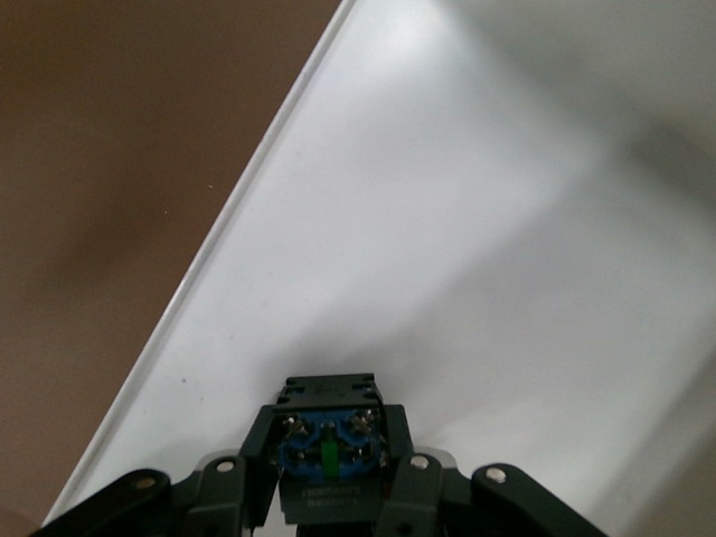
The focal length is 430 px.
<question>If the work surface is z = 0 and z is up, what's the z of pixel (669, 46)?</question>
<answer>about 2.7 centimeters</answer>
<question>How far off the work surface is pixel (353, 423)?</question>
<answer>about 4.0 centimeters</answer>
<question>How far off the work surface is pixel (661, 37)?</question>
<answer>about 2.7 centimeters</answer>
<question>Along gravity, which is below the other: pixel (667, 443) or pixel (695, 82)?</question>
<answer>pixel (667, 443)</answer>
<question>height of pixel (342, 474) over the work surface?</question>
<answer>about 4.4 centimeters</answer>
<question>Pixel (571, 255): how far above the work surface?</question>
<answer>about 0.0 centimeters</answer>
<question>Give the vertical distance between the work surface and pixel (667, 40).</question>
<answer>about 2.7 centimeters</answer>
